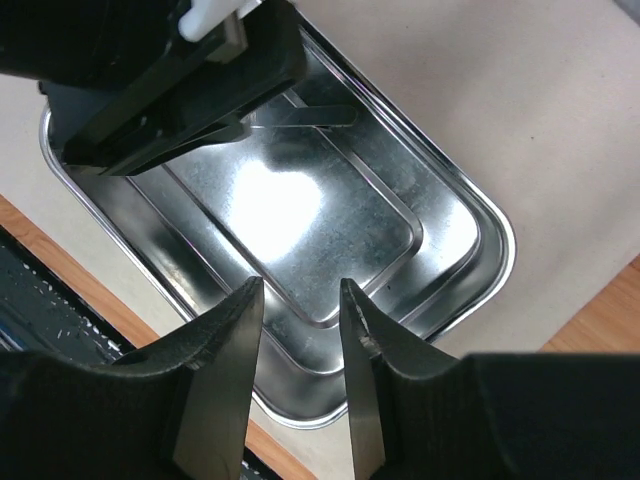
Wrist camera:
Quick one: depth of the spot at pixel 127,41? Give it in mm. 102
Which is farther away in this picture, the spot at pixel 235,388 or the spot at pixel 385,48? spot at pixel 385,48
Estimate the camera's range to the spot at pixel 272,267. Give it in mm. 247
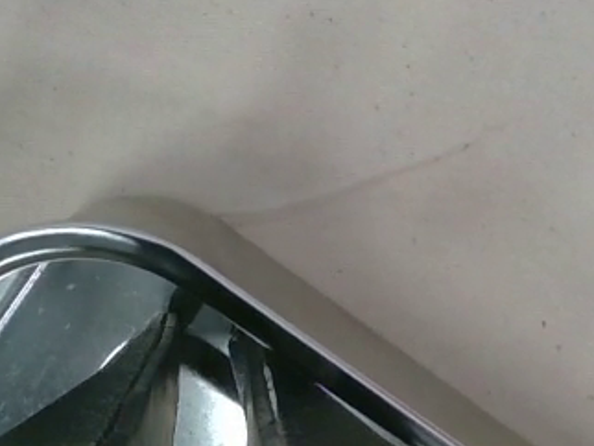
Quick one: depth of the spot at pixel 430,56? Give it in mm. 133
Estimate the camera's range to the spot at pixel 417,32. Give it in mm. 131
